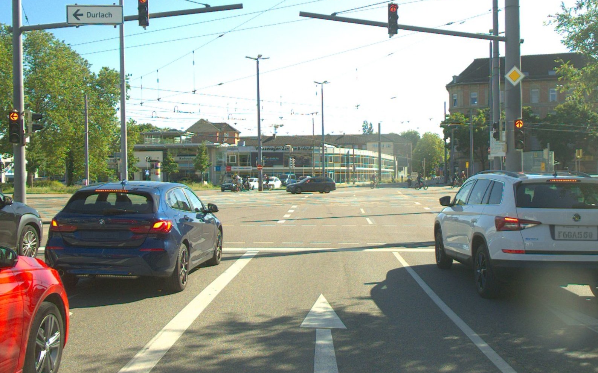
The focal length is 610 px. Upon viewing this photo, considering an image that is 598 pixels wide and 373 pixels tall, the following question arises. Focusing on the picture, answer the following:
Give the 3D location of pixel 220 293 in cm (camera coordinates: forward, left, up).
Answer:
(829, 107, -138)

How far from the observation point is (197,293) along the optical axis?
8112 millimetres

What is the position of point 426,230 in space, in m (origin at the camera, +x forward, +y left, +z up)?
(19.06, -4.00, -1.31)

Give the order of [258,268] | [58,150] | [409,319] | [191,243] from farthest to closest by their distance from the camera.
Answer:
[58,150] > [258,268] > [191,243] > [409,319]

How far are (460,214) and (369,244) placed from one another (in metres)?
5.05

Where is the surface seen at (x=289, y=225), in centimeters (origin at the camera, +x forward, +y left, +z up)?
(2082, 33, -126)

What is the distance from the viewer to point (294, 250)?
13220 millimetres

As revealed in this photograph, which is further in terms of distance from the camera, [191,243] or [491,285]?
[191,243]

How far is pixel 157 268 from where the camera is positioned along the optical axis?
25.7ft

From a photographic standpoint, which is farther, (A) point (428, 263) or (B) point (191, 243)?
(A) point (428, 263)

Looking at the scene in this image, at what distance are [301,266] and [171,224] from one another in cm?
357

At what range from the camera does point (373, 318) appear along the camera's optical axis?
6.88 meters

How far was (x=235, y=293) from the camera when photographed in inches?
325

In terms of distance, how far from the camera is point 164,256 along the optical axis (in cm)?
777

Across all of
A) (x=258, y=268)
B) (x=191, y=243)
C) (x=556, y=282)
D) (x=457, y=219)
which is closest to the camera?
(x=556, y=282)

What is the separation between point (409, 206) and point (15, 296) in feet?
95.0

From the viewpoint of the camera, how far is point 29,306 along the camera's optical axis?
3969 millimetres

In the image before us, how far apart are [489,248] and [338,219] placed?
52.1 ft

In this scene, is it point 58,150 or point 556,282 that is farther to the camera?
point 58,150

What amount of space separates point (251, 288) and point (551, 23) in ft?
21.9

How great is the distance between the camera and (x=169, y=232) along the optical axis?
792 cm

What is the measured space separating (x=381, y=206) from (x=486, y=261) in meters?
24.3

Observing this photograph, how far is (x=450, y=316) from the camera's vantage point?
6.96 m
